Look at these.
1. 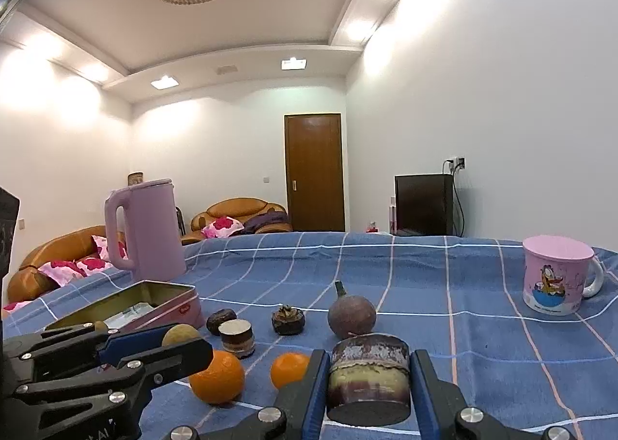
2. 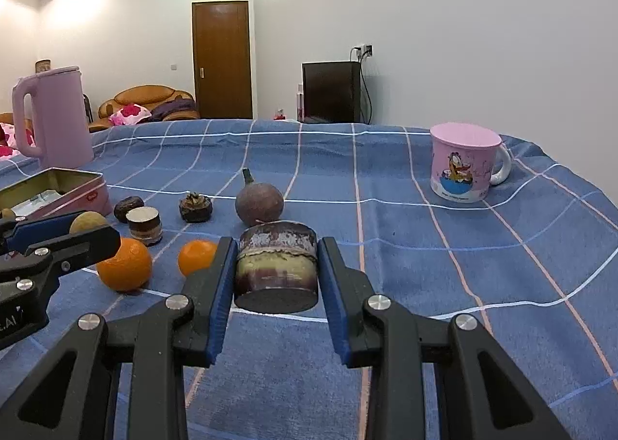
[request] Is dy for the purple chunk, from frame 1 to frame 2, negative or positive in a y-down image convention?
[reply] negative
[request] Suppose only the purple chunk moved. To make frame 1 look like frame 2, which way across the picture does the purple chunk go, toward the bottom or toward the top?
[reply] toward the top
